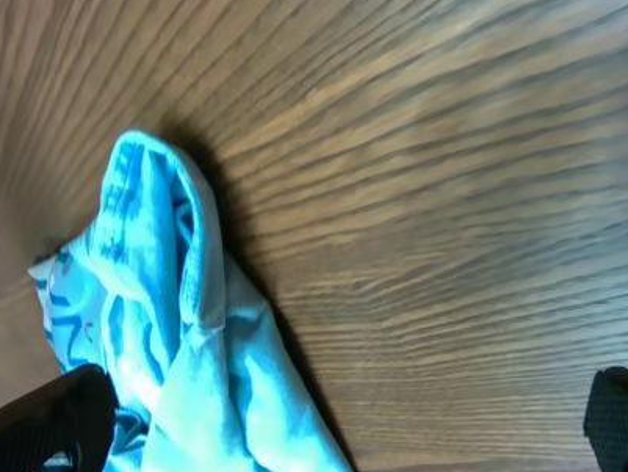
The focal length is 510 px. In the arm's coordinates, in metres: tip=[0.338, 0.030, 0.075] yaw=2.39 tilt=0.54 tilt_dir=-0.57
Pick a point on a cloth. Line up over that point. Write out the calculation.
Cloth: at (155, 309)
Spot straight below the gripper: (491, 202)
Error right in the picture ≈ -0.125 m
Error up in the picture ≈ -0.069 m
Picture right, in the arm's axes = (cos(yaw), sin(yaw)) = (cos(2.39), sin(2.39)) = (-0.731, 0.683)
Picture up, in the arm's axes = (-sin(yaw), cos(yaw)) = (-0.683, -0.731)
Move = error right * picture right + error up * picture up = -0.125 * (-0.731, 0.683) + (-0.069) * (-0.683, -0.731) = (0.139, -0.035) m
Goal = tip + move = (0.338, 0.030) + (0.139, -0.035) = (0.477, -0.005) m
Distance to move = sqrt(0.139^2 + (-0.035)^2) = 0.143 m
Already lined up (within 0.02 m)? 0.143 >= 0.02, so no
